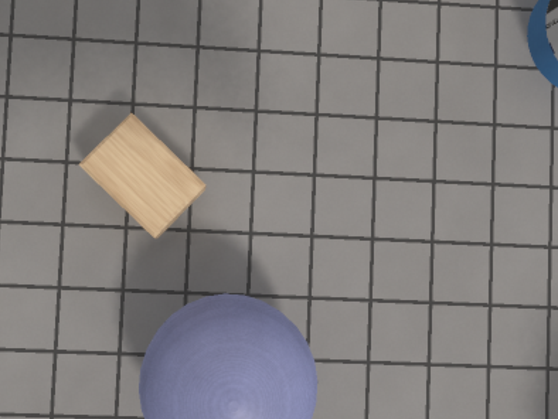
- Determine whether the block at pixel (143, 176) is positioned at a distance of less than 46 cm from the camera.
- yes
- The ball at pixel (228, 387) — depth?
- 19.8 cm
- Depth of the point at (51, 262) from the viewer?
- 25.6 cm
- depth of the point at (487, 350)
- 27.9 cm
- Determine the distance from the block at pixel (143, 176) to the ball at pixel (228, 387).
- 9.0 cm
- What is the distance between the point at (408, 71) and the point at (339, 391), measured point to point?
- 14.5 cm
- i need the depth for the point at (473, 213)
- 28.2 cm
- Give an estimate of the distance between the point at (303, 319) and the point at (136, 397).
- 7.9 cm
